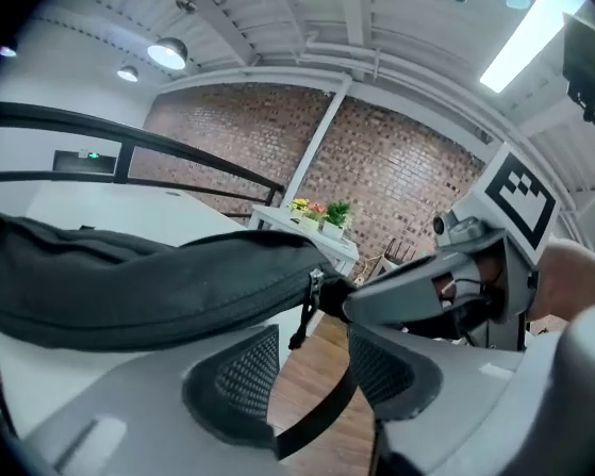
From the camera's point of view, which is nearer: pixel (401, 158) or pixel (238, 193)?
Pixel (401, 158).

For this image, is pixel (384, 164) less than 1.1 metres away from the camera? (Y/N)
N.

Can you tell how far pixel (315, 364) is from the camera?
0.91 metres.

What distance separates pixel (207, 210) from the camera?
0.59 metres.

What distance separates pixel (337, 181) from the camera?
1.73 metres.

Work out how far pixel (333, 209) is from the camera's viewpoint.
1.05 metres.

